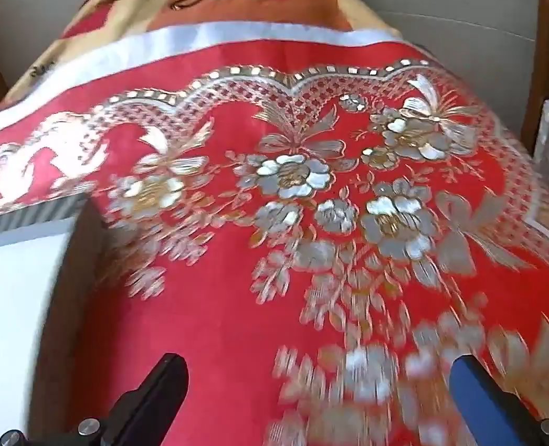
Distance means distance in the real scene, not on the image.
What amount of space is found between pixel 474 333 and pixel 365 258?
0.076 meters

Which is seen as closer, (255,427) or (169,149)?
(255,427)

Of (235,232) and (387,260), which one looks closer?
(387,260)

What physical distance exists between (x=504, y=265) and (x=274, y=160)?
173 mm

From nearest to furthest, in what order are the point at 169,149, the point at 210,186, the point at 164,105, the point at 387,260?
1. the point at 387,260
2. the point at 210,186
3. the point at 169,149
4. the point at 164,105

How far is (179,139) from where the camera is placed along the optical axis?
26.9 cm

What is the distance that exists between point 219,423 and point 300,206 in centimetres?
13.9

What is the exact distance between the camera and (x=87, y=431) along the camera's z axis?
0.060 m

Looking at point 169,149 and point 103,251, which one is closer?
point 103,251

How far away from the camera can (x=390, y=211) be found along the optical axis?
0.650ft

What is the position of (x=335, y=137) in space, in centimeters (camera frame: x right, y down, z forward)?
(4.6, -6.8, 24.5)

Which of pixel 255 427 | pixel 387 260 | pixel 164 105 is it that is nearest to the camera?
pixel 255 427

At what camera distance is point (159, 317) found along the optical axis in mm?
175

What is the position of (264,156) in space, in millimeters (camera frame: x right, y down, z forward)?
(-8, -50, 243)

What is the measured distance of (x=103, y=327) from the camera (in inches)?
6.74

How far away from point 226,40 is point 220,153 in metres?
0.171

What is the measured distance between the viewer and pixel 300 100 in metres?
0.270

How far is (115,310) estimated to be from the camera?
0.179 meters

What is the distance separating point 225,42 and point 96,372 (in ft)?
1.104

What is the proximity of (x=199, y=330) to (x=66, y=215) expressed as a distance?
0.119m

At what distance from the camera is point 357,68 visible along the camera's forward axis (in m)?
0.289

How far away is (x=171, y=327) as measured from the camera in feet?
0.560

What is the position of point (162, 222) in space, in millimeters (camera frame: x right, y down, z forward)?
(-80, -2, 222)
